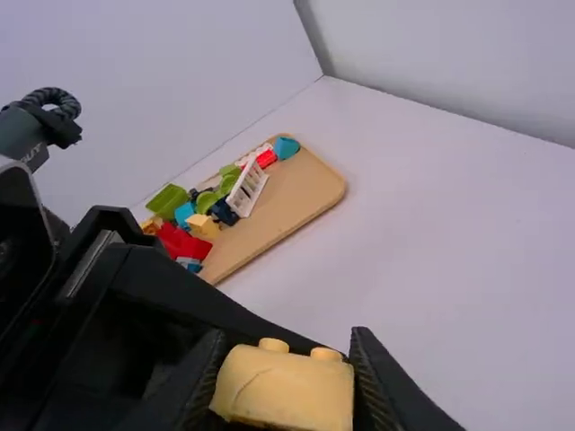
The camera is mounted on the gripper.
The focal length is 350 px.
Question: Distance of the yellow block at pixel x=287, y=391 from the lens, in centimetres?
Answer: 8.1 cm.

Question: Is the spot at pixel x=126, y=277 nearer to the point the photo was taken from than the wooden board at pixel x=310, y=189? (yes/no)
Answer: Yes.

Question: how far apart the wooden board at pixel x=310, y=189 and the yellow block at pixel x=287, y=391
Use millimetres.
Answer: 443 mm.

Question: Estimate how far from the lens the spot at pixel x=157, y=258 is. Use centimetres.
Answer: 12.1 cm.

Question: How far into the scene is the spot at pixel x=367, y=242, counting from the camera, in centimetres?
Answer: 39.6 cm.

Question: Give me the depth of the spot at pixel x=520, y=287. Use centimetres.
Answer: 28.8 cm.

